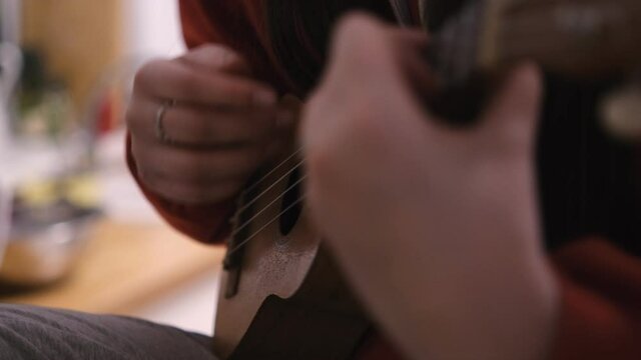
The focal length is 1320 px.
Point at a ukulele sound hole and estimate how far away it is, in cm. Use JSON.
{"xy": [290, 204], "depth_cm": 82.7}
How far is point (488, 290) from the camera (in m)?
0.594
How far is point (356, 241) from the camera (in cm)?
60.3
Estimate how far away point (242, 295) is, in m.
0.868
